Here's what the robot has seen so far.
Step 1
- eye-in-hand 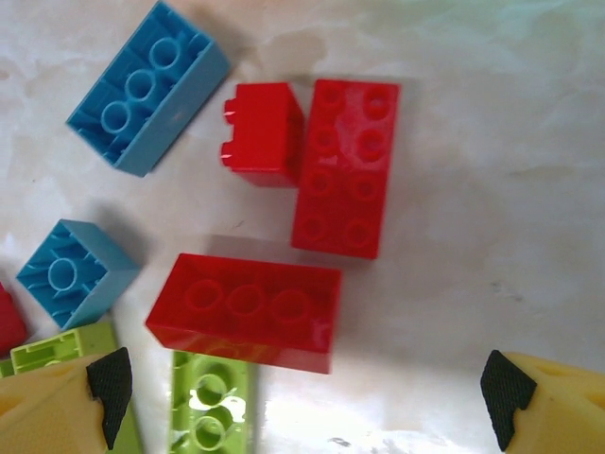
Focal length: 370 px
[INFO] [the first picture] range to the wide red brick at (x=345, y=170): 13.2 centimeters
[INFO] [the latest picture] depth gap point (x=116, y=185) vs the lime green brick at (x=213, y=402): 2.8 centimeters
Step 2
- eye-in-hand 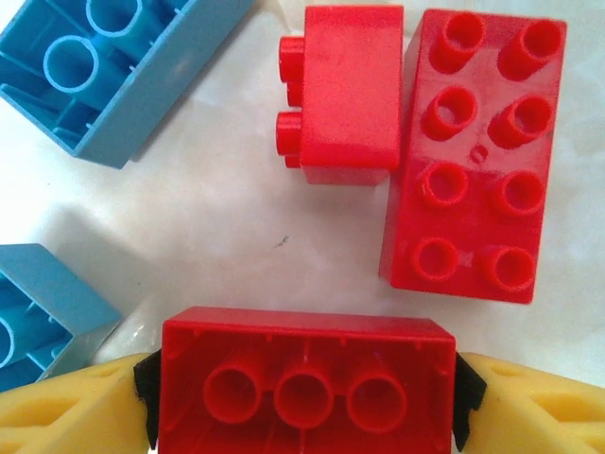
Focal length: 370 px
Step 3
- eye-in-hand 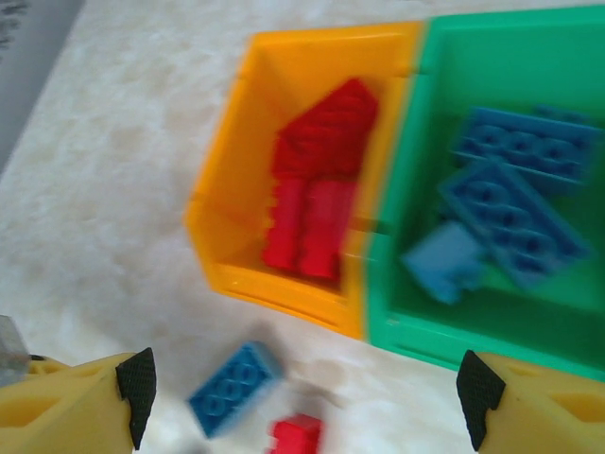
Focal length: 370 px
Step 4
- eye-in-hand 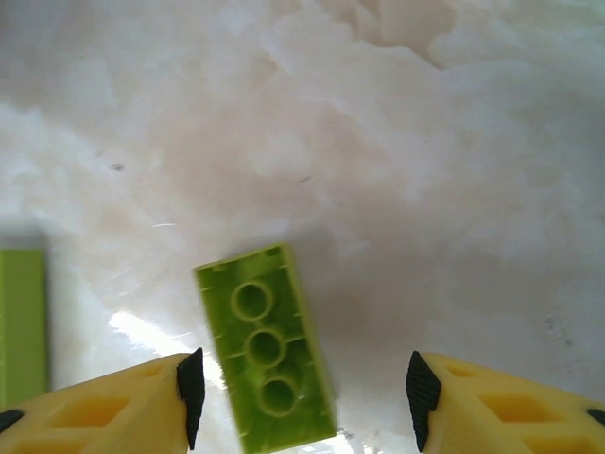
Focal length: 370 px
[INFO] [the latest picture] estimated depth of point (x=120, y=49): 15.3 centimeters
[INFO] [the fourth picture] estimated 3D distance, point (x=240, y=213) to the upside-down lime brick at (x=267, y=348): 5.2 centimeters
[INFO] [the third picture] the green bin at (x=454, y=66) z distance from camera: 21.0 centimeters
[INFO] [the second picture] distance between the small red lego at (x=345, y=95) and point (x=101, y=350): 9.6 centimeters
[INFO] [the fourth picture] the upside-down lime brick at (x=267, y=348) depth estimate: 12.7 centimeters
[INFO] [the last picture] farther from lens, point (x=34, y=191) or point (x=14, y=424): point (x=34, y=191)
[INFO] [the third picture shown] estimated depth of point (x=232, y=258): 26.3 centimeters
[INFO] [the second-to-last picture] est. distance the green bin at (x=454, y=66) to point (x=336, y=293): 14.6 centimeters
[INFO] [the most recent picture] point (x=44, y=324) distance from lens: 14.9 centimeters
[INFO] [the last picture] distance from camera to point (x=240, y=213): 14.5 centimeters
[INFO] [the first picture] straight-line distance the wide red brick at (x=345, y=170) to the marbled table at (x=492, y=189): 5.8 centimeters
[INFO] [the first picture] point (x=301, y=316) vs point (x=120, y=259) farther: point (x=120, y=259)
